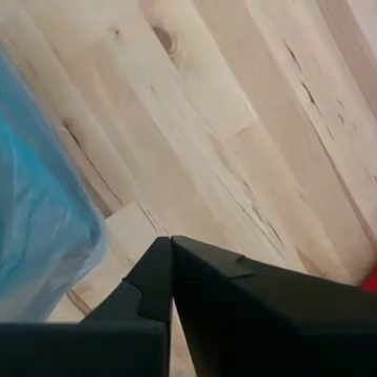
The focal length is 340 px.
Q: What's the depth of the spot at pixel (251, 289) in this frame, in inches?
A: 2.5 in
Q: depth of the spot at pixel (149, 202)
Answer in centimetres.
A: 32.0 cm
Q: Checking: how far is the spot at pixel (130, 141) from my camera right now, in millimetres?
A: 311 mm
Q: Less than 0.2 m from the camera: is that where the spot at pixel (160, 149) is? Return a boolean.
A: False
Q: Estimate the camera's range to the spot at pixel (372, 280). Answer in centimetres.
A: 36.7 cm
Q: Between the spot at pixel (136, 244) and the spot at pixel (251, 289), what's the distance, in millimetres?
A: 267 mm
